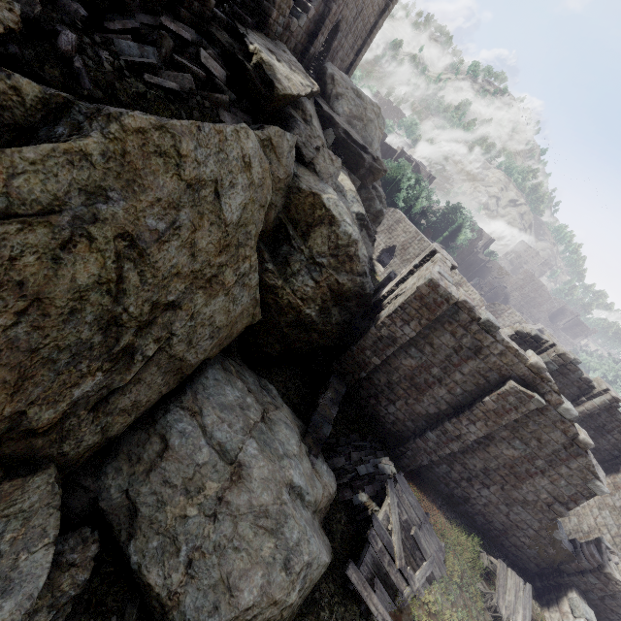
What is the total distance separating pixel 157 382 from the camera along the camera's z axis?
294 inches

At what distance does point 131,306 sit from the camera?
609cm

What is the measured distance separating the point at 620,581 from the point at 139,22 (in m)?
26.3

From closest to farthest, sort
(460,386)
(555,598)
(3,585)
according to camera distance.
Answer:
(3,585)
(460,386)
(555,598)

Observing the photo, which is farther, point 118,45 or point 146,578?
point 118,45

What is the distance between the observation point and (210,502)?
23.6ft

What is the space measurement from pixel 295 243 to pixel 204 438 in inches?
274

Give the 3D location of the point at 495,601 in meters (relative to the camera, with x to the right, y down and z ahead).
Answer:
(7.06, 11.10, 11.86)

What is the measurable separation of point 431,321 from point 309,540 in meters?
8.39

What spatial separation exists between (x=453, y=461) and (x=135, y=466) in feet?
43.1

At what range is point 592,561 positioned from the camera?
1362 cm

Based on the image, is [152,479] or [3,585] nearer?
[3,585]

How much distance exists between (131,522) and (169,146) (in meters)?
7.80

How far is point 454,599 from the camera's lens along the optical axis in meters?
11.4

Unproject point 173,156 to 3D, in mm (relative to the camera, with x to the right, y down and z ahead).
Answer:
(-2617, -2931, 5918)

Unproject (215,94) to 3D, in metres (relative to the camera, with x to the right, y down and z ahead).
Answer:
(-2.61, -5.95, 8.55)

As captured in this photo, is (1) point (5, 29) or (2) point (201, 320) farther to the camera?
(2) point (201, 320)

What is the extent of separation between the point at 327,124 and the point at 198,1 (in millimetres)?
9249

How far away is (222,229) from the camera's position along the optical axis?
7688 millimetres

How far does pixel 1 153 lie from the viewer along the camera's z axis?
3975 millimetres

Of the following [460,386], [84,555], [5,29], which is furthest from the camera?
[460,386]

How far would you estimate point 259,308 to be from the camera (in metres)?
10.4

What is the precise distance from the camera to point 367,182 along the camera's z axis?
20.1m
